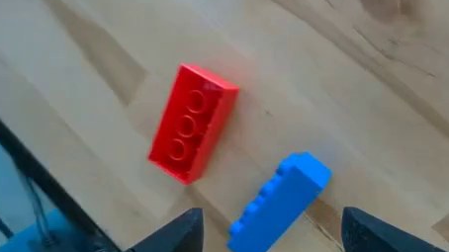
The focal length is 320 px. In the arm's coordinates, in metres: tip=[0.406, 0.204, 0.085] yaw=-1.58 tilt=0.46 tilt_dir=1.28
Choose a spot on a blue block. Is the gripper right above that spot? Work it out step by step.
Blue block: at (276, 207)
Going straight down, the gripper lands at: (313, 182)
Gap right in the picture ≈ -0.018 m
Gap up in the picture ≈ -0.015 m
Picture right, in the arm's axes = (cos(yaw), sin(yaw)) = (cos(-1.58), sin(-1.58)) = (-0.009, -1.000)
Picture up, in the arm's axes = (-sin(yaw), cos(yaw)) = (1.000, -0.009)
Move = gap right × picture right + gap up × picture up = -0.018 × (-0.009, -1.000) + (-0.015) × (1.000, -0.009) = (-0.015, 0.018) m
Target = tip + move = (0.406, 0.204) + (-0.015, 0.018) = (0.391, 0.222) m
Length of the move = √((-0.015)² + 0.018²) = 0.023 m
Lined up (within 0.02 m)? 0.023 ≥ 0.02, so no
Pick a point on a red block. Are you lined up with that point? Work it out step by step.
Red block: at (190, 123)
Going straight down, the gripper lands at: (313, 182)
Gap right in the picture ≈ -0.074 m
Gap up in the picture ≈ 0.024 m
Picture right, in the arm's axes = (cos(yaw), sin(yaw)) = (cos(-1.58), sin(-1.58)) = (-0.009, -1.000)
Picture up, in the arm's axes = (-sin(yaw), cos(yaw)) = (1.000, -0.009)
Move = gap right × picture right + gap up × picture up = -0.074 × (-0.009, -1.000) + 0.024 × (1.000, -0.009) = (0.025, 0.074) m
Target = tip + move = (0.406, 0.204) + (0.025, 0.074) = (0.431, 0.278) m
Length of the move = √(0.025² + 0.074²) = 0.078 m
Lined up (within 0.02 m)? 0.078 ≥ 0.02, so no
